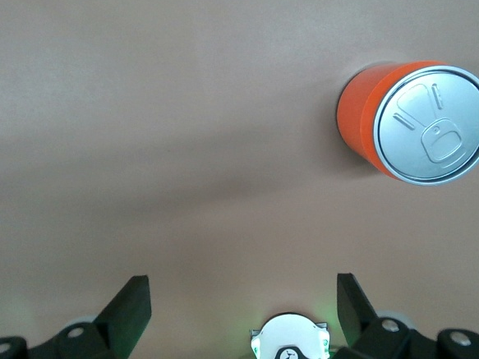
Q1. In this picture, the grey lid at (435, 118) is left of the gripper or right?
(a) left
(b) right
A1. b

Q2. Tell me whether the hand should shift up or down, as the wrist camera sees it, to point at the grey lid at (435, 118).
(a) up
(b) down
A2. a

Q3. Would the hand remain short of the grey lid at (435, 118) following a 510 mm forward move along its axis?
(a) Yes
(b) No
A3. b

